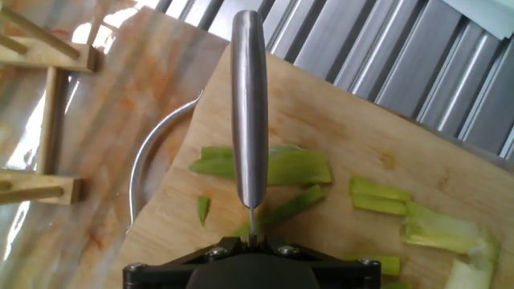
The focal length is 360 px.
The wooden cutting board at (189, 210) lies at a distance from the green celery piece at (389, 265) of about 162 mm.
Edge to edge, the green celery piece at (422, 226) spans 25 mm.
